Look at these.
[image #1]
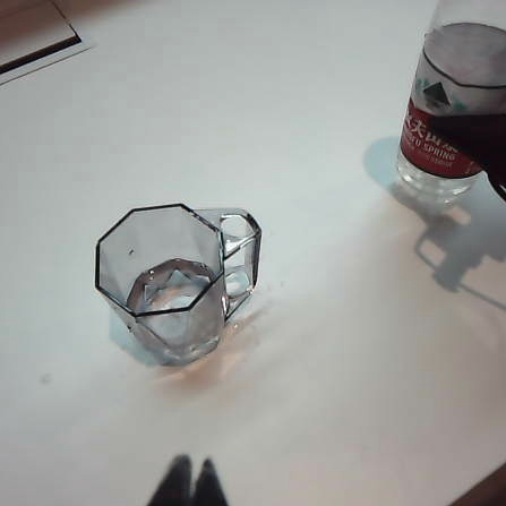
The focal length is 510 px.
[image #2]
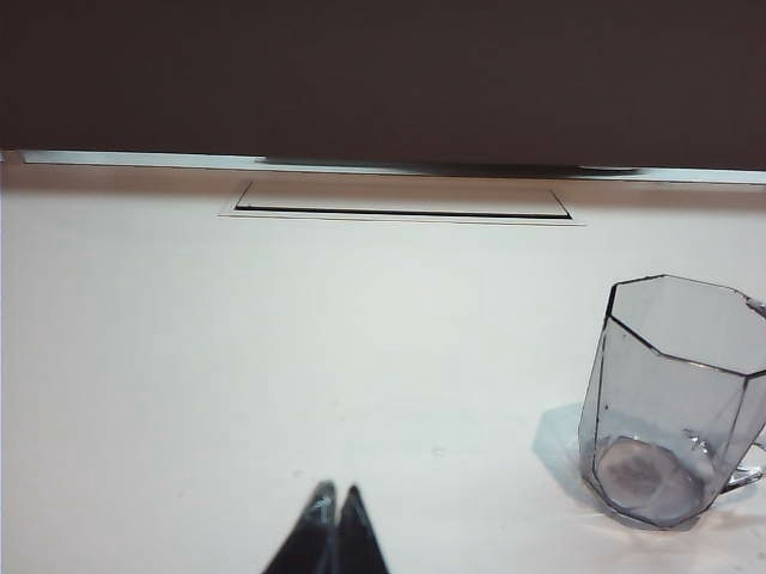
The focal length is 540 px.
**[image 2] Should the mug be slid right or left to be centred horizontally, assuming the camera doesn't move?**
left

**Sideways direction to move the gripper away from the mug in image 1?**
right

